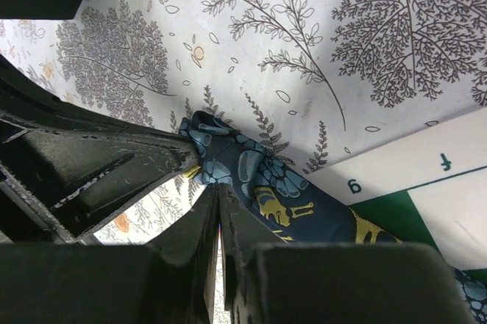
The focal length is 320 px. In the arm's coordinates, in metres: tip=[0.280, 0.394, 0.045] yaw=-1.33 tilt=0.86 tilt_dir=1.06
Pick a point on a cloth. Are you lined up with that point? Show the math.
Cloth: at (301, 213)
Going straight down, the gripper lands at: (245, 176)
Error right in the image ≈ 0.031 m
Error up in the image ≈ -0.012 m
Image right, in the arm's axes = (cos(yaw), sin(yaw)) = (cos(-1.33), sin(-1.33)) = (0.238, -0.971)
Image up, in the arm's axes = (-sin(yaw), cos(yaw)) = (0.971, 0.238)
Move = error right * image right + error up * image up = 0.031 * (0.238, -0.971) + (-0.012) * (0.971, 0.238) = (-0.004, -0.033) m
Target = tip + move = (0.280, 0.394) + (-0.004, -0.033) = (0.276, 0.361) m
Distance to move = sqrt((-0.004)^2 + (-0.033)^2) = 0.033 m
Lined up (within 0.02 m)? 0.033 >= 0.02, so no
